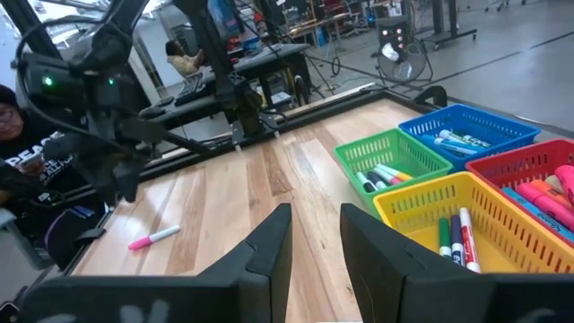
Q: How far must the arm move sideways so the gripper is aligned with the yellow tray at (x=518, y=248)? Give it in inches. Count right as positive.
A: +7.9
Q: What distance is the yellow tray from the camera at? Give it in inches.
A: 10.3
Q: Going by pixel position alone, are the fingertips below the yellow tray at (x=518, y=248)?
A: no
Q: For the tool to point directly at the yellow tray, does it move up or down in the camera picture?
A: down
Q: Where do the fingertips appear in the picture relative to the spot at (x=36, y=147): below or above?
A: below
